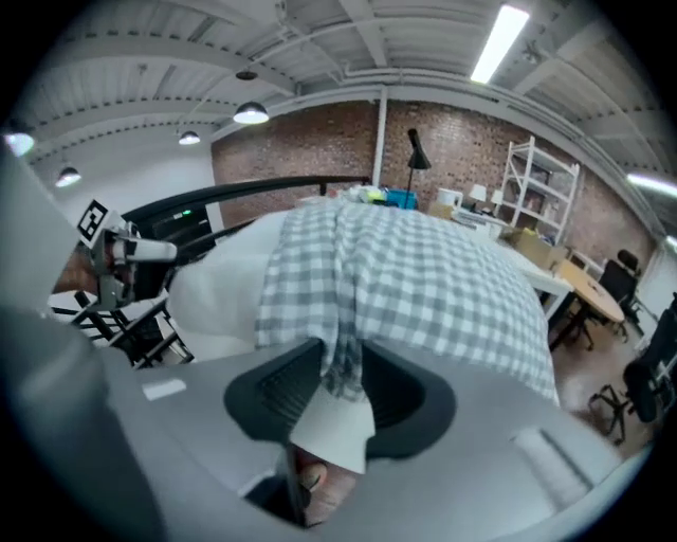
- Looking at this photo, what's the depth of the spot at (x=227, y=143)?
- 144.0 in
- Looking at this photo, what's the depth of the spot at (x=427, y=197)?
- 94.7 in
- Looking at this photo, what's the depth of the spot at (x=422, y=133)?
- 77.7 in
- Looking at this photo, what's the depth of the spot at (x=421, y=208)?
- 99.6 in
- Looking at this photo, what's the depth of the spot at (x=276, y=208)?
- 155.4 in
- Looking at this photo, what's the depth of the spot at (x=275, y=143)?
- 121.8 in
